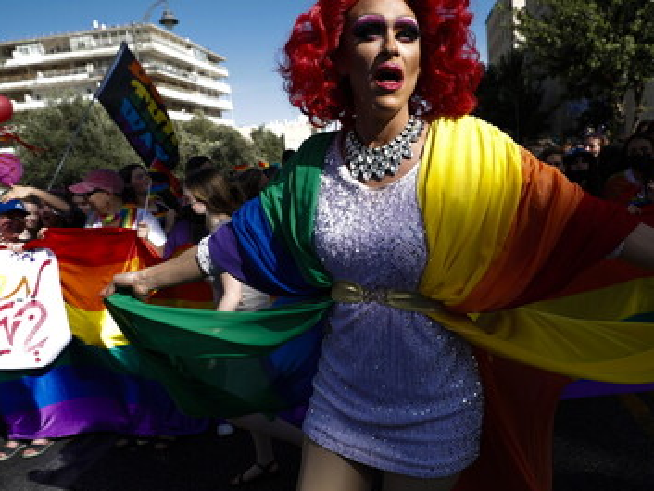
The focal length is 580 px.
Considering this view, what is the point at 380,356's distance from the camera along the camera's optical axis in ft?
5.20

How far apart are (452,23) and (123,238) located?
299cm

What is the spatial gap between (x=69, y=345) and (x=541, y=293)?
11.6ft

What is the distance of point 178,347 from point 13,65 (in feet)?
297

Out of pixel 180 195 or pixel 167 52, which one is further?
pixel 167 52

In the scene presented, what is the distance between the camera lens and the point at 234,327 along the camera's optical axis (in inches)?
83.3

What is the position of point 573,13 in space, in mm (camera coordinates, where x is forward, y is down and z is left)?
(19138, -7971, -8487)

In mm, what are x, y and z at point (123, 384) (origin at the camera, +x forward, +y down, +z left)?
(4036, 938, 1348)

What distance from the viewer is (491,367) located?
1858mm

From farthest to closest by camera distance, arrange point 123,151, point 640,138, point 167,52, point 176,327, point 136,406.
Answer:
point 167,52 > point 123,151 > point 640,138 > point 136,406 > point 176,327

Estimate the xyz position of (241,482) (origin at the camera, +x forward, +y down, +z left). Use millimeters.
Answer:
(3202, 1305, 458)

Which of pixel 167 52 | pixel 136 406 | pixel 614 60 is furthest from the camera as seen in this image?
pixel 167 52

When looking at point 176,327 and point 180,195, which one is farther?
point 180,195

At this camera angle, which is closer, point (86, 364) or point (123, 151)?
point (86, 364)

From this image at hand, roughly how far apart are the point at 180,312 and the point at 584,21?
20.9 m

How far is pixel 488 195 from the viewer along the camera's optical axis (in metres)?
1.49

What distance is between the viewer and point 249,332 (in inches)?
81.7

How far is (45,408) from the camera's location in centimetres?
420

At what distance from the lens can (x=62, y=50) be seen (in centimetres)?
8330

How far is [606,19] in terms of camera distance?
63.5ft

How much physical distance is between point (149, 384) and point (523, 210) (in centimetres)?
311

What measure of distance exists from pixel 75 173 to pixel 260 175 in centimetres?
3232

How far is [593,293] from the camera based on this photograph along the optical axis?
2.86 meters
